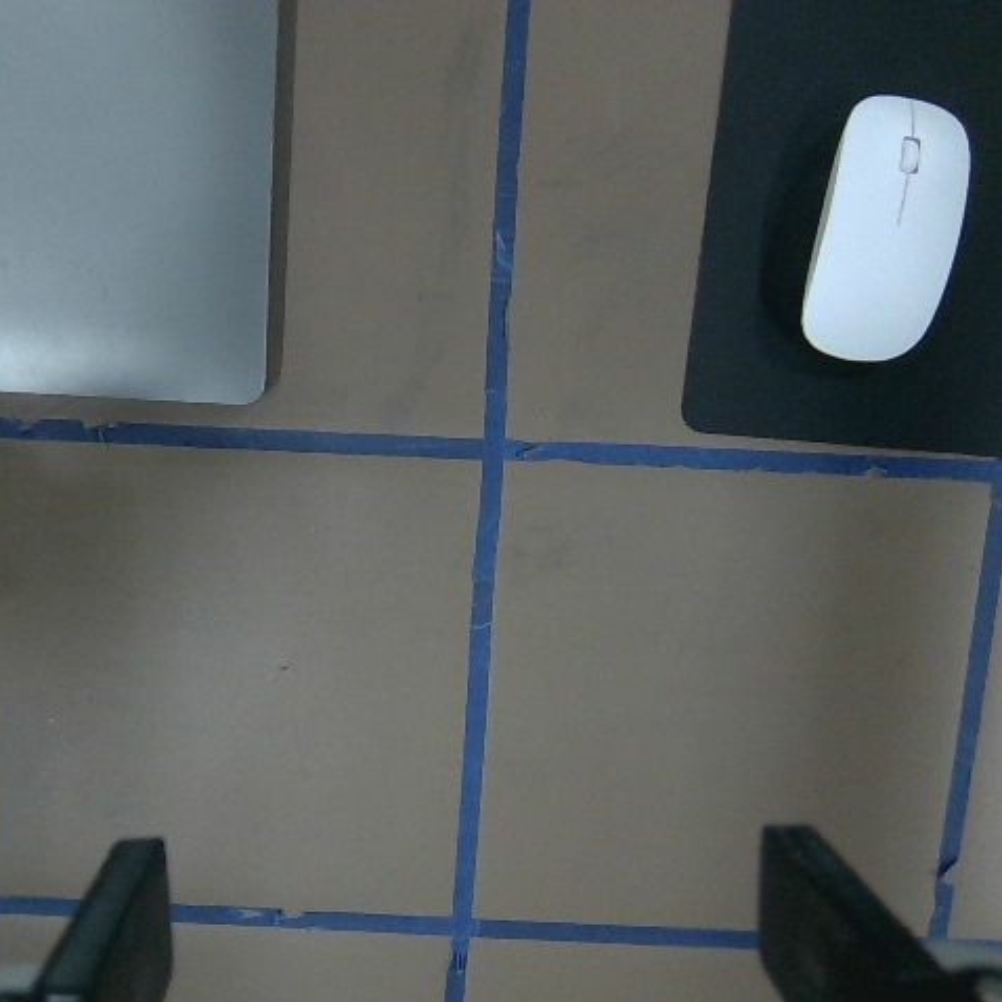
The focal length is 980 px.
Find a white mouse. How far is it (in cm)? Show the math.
Position in the image: (891, 219)
Edge pixels: (859, 362), (918, 100)
Span in pixels = sqrt((918 - 859)^2 + (362 - 100)^2) = 269 px
Actual span ≈ 11.1 cm
Depth = focal length * actual span / span in pixels = 980 * 11.1 / 269 = 40.4 cm
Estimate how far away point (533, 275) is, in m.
0.440
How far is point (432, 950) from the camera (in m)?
0.491
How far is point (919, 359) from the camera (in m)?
0.443
